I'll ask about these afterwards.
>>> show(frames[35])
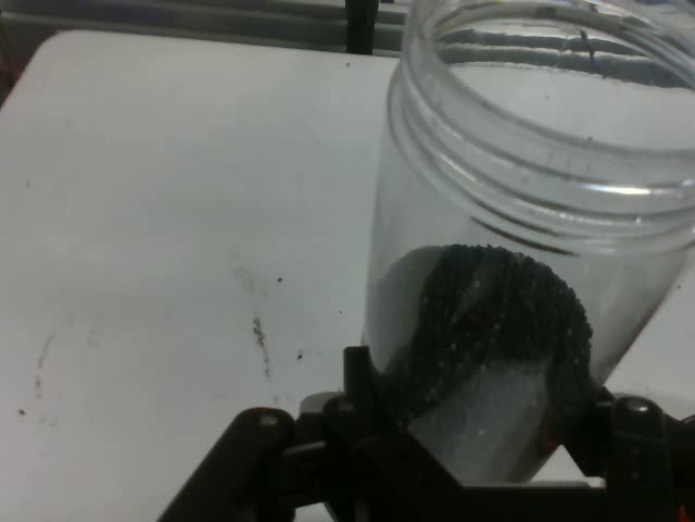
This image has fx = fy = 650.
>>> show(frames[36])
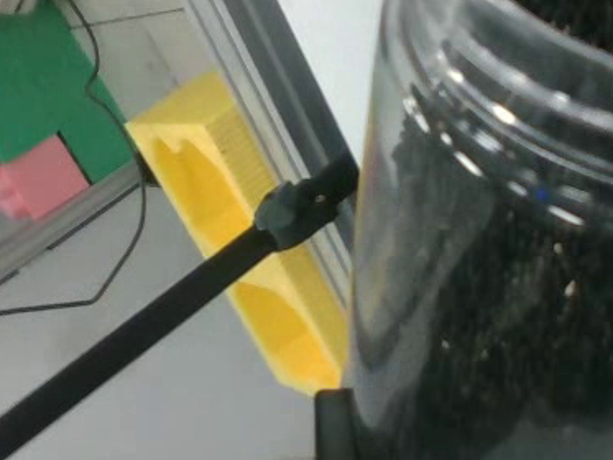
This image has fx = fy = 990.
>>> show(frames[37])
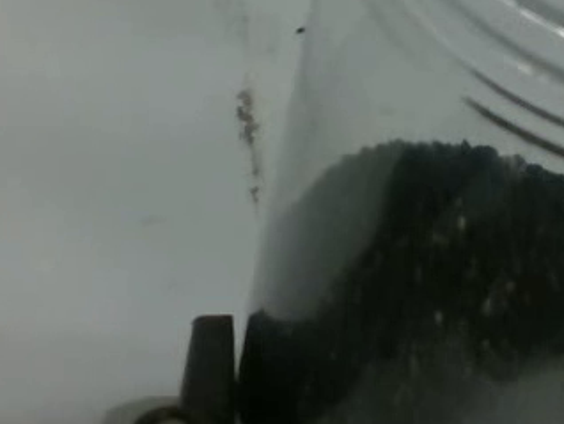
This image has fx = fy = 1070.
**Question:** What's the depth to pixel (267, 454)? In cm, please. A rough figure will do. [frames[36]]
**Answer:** 113

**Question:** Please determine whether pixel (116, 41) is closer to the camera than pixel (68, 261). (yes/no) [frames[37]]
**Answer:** no

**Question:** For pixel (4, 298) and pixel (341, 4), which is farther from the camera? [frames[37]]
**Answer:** pixel (341, 4)

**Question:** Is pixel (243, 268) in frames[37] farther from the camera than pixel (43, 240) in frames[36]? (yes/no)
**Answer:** no

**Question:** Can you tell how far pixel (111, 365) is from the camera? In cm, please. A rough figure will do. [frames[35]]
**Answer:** 37

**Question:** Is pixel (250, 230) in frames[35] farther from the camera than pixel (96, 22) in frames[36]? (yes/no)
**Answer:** no

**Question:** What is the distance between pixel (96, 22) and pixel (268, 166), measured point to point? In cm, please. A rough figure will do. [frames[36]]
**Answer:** 125

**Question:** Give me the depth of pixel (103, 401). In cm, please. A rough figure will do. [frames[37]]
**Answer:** 25

